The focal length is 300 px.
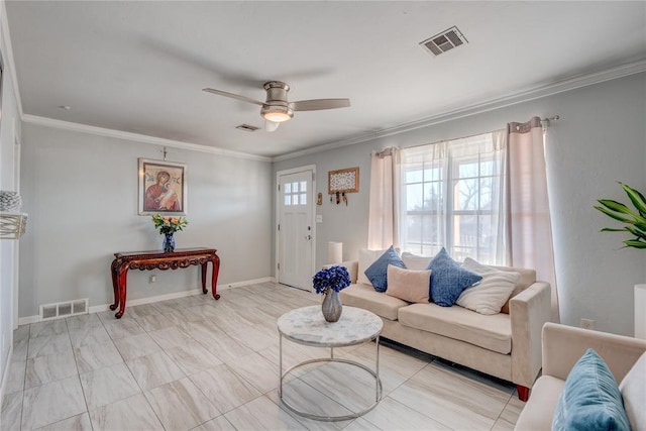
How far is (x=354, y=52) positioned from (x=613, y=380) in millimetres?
2211

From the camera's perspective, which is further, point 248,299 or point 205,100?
point 248,299

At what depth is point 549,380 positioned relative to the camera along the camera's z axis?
1.52 meters

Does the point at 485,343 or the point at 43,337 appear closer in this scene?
the point at 485,343

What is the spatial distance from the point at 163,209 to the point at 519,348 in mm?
4536

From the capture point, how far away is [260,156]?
18.4 feet

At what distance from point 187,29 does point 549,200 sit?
10.3 feet

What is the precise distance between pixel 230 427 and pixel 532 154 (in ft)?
10.4

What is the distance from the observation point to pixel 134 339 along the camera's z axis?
9.96 feet

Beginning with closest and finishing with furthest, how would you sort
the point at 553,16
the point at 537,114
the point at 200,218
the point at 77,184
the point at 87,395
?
1. the point at 553,16
2. the point at 87,395
3. the point at 537,114
4. the point at 77,184
5. the point at 200,218

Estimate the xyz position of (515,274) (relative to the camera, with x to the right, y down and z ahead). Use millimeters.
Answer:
(1653, 503, 2572)

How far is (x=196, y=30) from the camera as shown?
188cm

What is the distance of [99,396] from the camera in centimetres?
208

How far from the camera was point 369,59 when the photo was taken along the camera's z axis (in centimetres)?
222

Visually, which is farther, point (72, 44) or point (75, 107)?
point (75, 107)

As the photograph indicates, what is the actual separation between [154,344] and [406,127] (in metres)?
3.66

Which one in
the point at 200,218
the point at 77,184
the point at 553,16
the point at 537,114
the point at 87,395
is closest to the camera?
the point at 553,16

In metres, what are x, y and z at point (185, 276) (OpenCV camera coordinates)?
(-2.15, 0.95, 4.67)

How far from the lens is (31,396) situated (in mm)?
2072

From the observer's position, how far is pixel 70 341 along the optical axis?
2.97 metres

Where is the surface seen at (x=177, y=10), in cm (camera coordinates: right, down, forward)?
(-83, -117, 170)

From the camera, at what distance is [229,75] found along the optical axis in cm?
244

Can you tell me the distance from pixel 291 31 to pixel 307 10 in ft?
0.72
